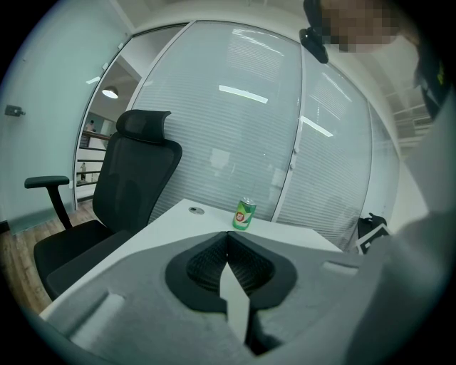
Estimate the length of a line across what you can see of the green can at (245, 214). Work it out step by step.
Physical size ≈ 6.1 cm
Endpoints: (236, 211), (252, 217)
Size in the image = √((252 - 236)² + (217 - 211)²) = 17 px
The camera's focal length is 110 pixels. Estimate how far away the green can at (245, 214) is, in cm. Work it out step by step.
Depth = focal length · physical size / size in the image = 110 · 6.1 / 17 = 39.5 cm
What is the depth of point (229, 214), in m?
0.50
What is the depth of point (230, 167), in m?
0.57
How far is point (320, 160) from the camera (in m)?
0.57
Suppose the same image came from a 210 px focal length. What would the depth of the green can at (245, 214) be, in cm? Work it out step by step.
Depth = focal length · physical size / size in the image = 210 · 6.1 / 17 = 75.4 cm
